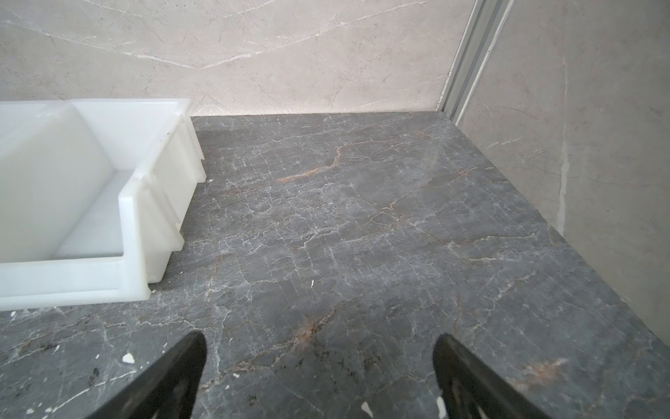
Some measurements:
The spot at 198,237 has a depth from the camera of 22.4 cm.
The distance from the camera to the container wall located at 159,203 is 17.8 cm.
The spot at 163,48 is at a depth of 35.4 cm.
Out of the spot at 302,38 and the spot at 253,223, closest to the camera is the spot at 253,223.
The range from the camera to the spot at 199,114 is 41.9 cm.
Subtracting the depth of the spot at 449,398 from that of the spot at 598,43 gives 16.2 cm.
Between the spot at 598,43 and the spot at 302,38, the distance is 35.0 cm.
